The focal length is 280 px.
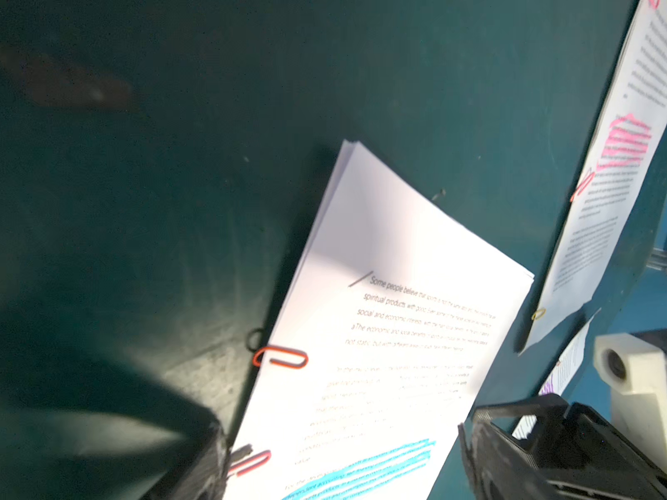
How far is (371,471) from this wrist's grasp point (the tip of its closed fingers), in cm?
9.8

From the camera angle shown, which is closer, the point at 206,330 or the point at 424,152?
the point at 206,330

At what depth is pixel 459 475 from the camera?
274 millimetres

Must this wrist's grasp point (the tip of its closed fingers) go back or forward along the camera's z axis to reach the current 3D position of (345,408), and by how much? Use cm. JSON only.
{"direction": "forward", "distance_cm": 3.5}

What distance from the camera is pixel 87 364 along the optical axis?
0.066 meters

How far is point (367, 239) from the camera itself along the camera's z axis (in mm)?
102

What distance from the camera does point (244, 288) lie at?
82mm

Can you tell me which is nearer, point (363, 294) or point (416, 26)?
point (416, 26)

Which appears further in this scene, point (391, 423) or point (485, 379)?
point (485, 379)

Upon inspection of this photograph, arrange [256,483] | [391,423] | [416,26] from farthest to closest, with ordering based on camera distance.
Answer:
[391,423], [256,483], [416,26]

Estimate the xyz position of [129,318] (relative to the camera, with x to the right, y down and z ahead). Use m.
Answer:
(-0.049, 0.016, 0.069)

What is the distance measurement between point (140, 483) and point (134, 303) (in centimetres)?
5.6

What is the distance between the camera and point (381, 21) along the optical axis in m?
0.081

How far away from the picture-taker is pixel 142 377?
7.4cm

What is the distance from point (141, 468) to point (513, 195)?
192mm

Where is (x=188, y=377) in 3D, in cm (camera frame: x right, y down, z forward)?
(-4.2, 3.5, 8.1)

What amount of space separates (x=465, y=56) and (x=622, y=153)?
234 mm

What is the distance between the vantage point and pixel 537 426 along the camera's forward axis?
219mm

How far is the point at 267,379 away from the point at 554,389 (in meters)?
0.543

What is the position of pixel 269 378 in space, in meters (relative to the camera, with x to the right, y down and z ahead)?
(-0.022, 0.042, 0.096)

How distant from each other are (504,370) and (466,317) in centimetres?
12.7

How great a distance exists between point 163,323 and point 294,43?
72 mm

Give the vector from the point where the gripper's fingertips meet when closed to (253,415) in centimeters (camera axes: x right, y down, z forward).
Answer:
(-3.3, -0.2, 0.6)

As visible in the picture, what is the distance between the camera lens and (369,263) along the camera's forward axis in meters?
0.106

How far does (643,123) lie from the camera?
0.775ft

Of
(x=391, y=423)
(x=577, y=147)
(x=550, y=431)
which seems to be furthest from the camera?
(x=550, y=431)

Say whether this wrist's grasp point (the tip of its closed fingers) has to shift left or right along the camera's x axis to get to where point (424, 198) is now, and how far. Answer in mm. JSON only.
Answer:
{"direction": "right", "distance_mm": 32}
